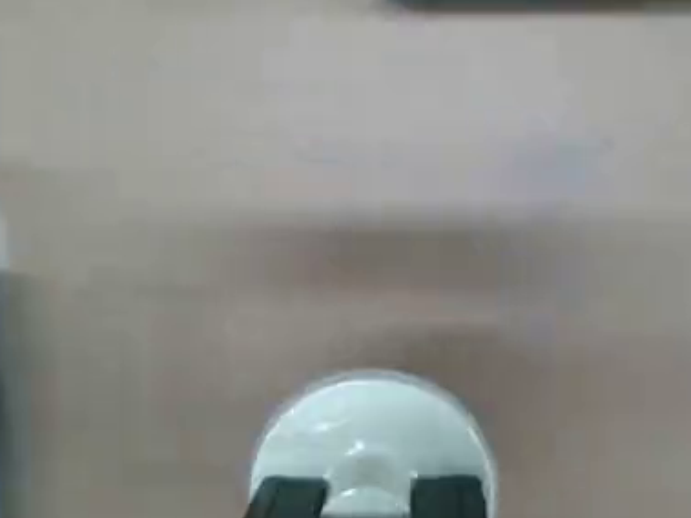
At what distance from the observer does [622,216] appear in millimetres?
289

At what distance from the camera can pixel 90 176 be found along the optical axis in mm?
308

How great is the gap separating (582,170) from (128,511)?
0.252m

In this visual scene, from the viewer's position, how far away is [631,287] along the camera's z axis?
0.957 feet

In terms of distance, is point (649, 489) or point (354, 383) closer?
point (354, 383)

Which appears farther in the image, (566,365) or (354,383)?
(566,365)

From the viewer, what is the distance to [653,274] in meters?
0.290

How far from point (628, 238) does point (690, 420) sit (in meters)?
0.087

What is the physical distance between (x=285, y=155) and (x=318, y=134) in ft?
0.054

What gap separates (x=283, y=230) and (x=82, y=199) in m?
0.085

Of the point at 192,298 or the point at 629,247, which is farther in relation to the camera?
the point at 192,298

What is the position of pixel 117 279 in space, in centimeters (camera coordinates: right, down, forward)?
(-9.7, 0.9, 31.2)

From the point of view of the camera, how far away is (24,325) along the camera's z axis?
0.319 meters

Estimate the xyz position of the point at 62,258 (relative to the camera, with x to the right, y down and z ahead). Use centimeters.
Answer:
(-11.9, 0.0, 31.3)

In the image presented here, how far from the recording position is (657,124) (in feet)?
0.928

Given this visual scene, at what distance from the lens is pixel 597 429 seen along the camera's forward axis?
0.985 feet

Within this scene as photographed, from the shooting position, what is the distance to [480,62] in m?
0.287

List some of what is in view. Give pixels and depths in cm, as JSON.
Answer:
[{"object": "metal lid", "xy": [374, 416], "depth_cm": 14.8}]
